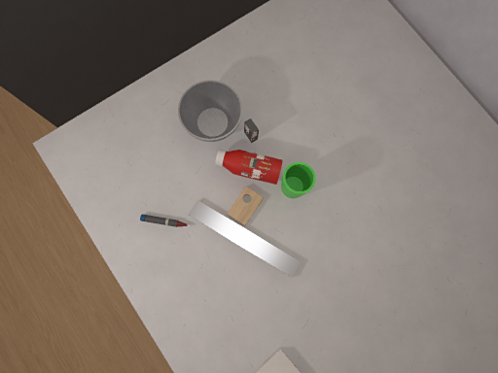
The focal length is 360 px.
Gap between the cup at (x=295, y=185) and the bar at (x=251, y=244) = 9 centimeters
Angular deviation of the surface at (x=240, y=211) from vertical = 90 deg
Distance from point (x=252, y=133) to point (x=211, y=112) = 11 centimeters
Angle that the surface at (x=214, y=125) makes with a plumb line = 90 deg
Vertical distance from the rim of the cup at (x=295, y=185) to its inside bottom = 7 centimeters
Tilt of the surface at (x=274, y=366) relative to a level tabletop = 0 deg
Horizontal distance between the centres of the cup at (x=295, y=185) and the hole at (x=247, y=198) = 9 centimeters
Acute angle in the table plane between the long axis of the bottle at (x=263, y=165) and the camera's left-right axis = 14 deg
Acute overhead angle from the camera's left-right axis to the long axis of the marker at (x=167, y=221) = 10 deg
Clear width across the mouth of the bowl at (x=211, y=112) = 11 centimeters
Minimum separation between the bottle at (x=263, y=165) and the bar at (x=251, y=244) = 7 centimeters
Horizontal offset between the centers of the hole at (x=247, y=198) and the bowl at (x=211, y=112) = 16 centimeters
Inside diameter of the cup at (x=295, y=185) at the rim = 5 centimeters
